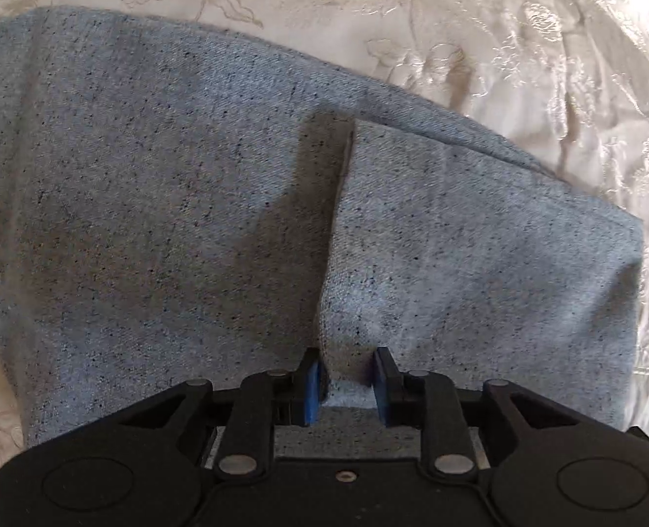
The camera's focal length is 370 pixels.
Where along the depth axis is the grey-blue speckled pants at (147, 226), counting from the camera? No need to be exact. 158 millimetres
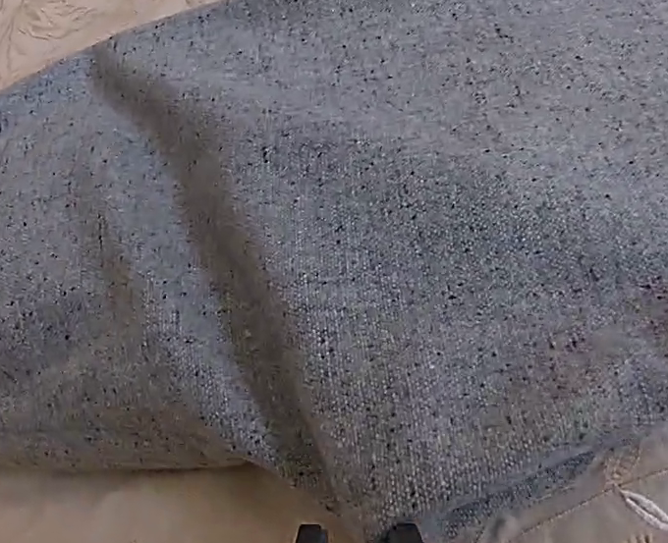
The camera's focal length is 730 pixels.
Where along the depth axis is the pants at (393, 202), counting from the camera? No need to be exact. 207 millimetres
